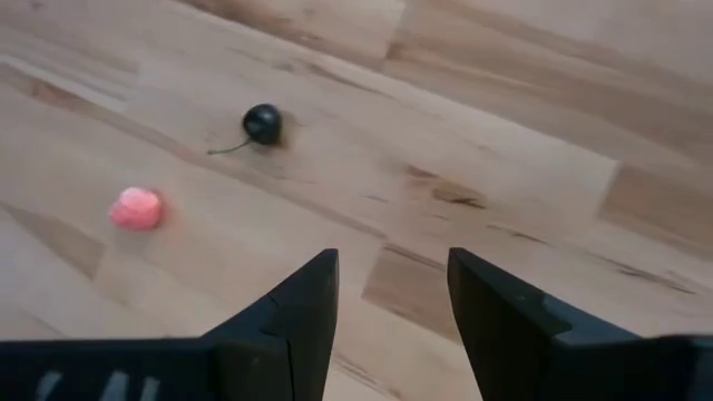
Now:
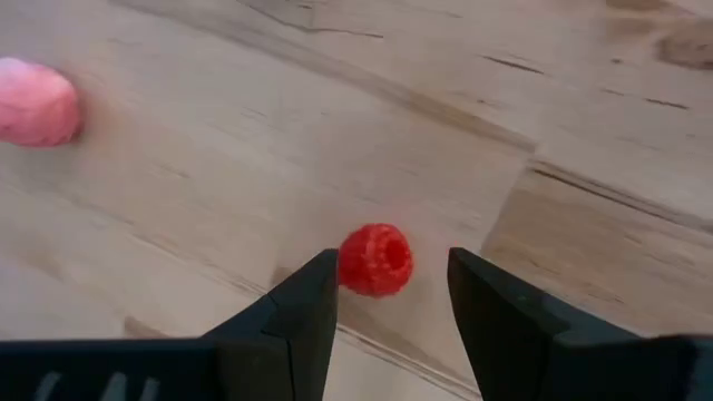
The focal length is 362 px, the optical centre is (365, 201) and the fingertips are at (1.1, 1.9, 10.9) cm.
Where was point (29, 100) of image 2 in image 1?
[141, 207]
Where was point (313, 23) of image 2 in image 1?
[282, 175]
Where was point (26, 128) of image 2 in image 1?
[136, 221]
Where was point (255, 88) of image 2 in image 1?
[253, 205]
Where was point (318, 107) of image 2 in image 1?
[283, 215]
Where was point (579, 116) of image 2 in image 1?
[404, 222]
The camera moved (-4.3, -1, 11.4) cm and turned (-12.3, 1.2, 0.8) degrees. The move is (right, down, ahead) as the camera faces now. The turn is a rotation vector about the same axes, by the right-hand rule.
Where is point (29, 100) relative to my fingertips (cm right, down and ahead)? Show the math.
Same point in image 1: (141, 207)
Lens distortion: small
Without the rotation = (141, 207) rotated by (12.3, -1.2, -0.8) degrees = (126, 131)
Parallax in x = 126 - 29 = 97 px
Pixels from centre = 126 - 365 = -239 px
Depth = (focal length * move right - pixels from centre * move ahead) / parallax = (362 * (-4.3) - (-239) * 11.4) / 97 = (-1556.6 - (-2724.6)) / 97 = 1168 / 97 = 12.0 cm
Right of the camera ≈ -11.3 cm
Down from the camera ≈ -3.4 cm
From the fingertips = (right, down, depth) - fingertips = (-11.3, -3.4, 12.0) - (1.1, 1.9, 10.9) = (-12.4, -5.3, 1.1) cm
Is that point where the fingertips would close? no
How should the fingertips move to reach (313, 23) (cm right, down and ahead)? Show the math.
Same point in image 1: (282, 175)
Lens distortion: small
Without the rotation = (282, 175) rotated by (12.3, -1.2, -0.8) degrees = (270, 95)
Parallax in y = 95 - 23 = 72 px
Pixels from centre = 95 - 201 = -106 px
Depth = (focal length * move down - pixels from centre * move ahead) / parallax = (362 * (-1) - (-106) * 11.4) / 72 = (-362 - (-1208.4)) / 72 = 846.4 / 72 = 11.8 cm
Right of the camera = (x - centre x) * depth / focal length = (313 - 365) * 11.8 / 362 = -1.7 cm
Down from the camera = (y - centre y) * depth / focal length = (23 - 201) * 11.8 / 362 = -5.8 cm
From the fingertips = (right, down, depth) - fingertips = (-1.7, -5.8, 11.8) - (1.1, 1.9, 10.9) = (-2.8, -7.7, 0.9) cm
Is that point where the fingertips would close? no
